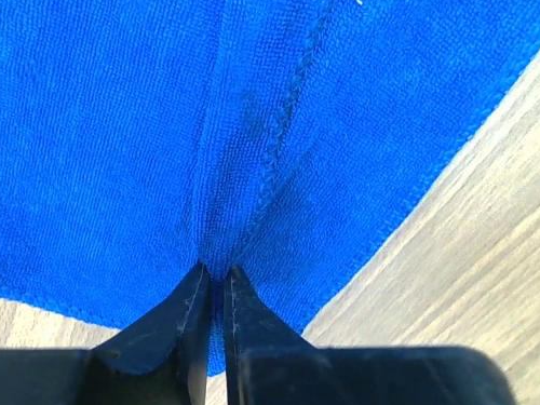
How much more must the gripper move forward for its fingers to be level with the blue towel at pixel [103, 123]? 25 millimeters
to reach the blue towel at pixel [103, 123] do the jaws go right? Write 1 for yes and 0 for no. 0
